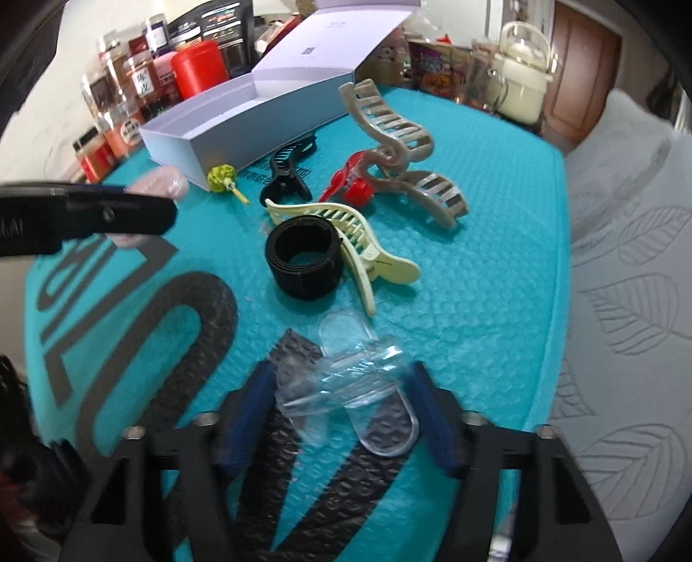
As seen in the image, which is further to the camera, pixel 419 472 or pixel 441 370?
pixel 441 370

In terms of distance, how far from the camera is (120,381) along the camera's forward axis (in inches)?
4.82

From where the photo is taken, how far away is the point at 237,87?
1.065 feet

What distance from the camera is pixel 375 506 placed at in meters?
0.09

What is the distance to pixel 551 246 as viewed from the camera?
0.15m

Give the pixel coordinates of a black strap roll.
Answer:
[302, 257]

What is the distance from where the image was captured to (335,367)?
0.11 m

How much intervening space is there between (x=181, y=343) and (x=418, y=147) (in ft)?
0.63

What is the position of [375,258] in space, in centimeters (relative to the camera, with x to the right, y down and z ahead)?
(1.8, -1.8, 13.4)

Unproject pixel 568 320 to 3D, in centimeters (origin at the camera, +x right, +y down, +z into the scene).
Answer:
(13.9, 1.6, 11.8)

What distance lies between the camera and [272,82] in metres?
0.32

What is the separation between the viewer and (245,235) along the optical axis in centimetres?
17.7

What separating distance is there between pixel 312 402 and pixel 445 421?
58mm

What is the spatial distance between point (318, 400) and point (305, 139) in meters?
0.22

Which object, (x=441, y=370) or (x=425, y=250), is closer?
(x=441, y=370)

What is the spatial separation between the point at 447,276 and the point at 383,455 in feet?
0.34

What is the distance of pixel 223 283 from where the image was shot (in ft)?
0.51

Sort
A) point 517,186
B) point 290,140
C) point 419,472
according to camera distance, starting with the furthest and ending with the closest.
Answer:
point 290,140
point 517,186
point 419,472
